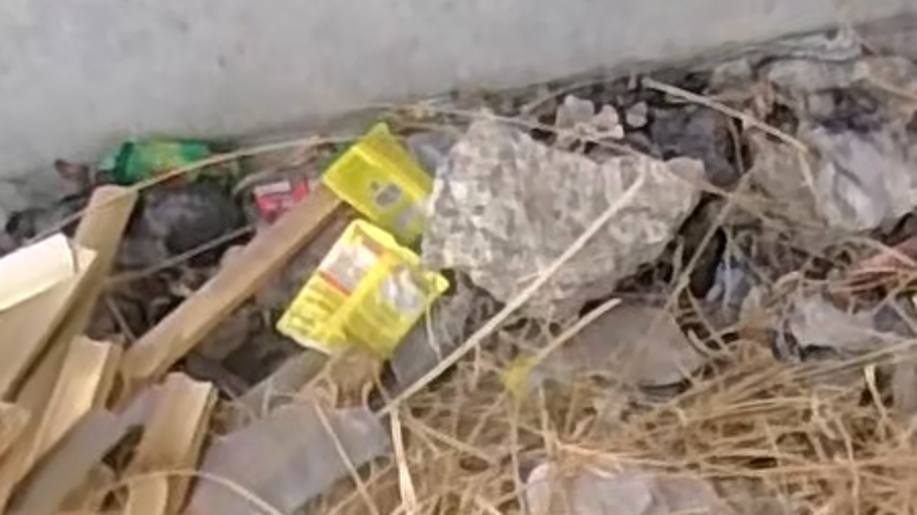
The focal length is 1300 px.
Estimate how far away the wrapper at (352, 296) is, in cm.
113.9
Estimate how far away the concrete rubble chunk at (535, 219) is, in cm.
114.8
